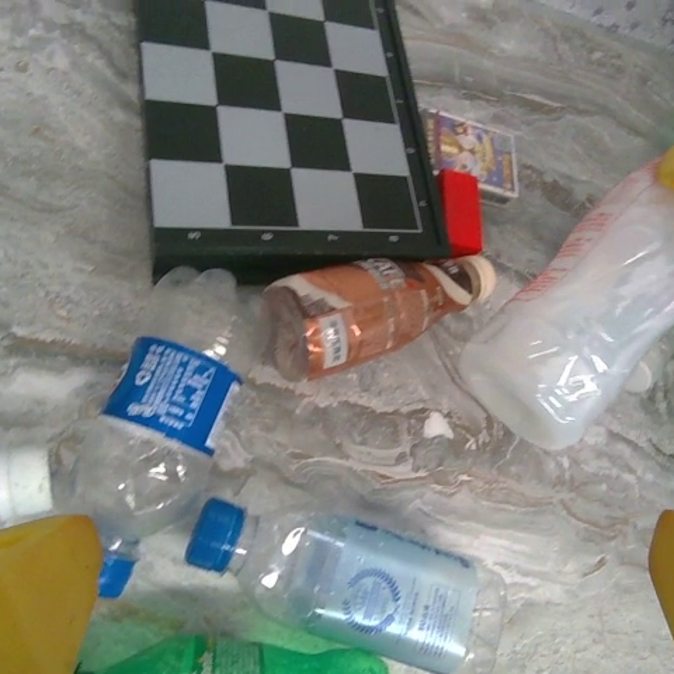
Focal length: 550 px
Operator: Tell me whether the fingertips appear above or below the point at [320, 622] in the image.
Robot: Above
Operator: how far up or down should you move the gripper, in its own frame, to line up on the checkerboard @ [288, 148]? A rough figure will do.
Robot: Up by 0.03 meters
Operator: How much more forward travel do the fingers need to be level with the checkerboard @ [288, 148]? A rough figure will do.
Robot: About 0.28 meters
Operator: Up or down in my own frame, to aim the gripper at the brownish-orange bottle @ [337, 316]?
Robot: Down
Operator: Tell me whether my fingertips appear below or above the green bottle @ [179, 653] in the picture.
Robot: Above
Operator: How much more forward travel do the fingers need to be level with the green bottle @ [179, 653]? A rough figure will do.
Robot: About 0.08 meters
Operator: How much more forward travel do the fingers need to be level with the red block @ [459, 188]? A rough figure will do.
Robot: About 0.33 meters
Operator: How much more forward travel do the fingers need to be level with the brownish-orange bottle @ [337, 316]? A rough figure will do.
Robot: About 0.19 meters
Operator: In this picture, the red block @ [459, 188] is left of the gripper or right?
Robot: Right
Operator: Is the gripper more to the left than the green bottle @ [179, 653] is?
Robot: Nope
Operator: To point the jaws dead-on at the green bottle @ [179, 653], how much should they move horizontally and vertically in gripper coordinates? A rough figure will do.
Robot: Left by 0.08 meters, then down by 0.15 meters
